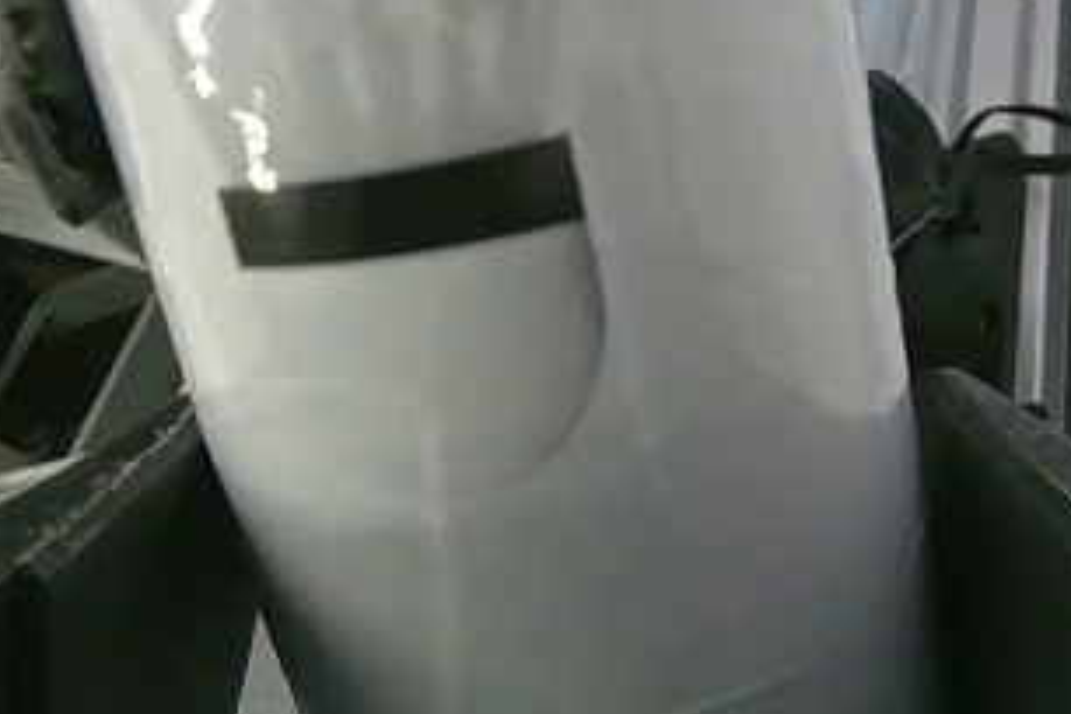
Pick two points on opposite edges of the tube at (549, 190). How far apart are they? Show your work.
Physical span ≈ 5.7 cm
Edge pixels: (148, 251), (868, 142)
Span in pixels = sqrt((868 - 148)^2 + (251 - 142)^2) = 728 px
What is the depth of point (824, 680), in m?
0.11
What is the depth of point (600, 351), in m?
0.10
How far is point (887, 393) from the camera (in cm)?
11.4
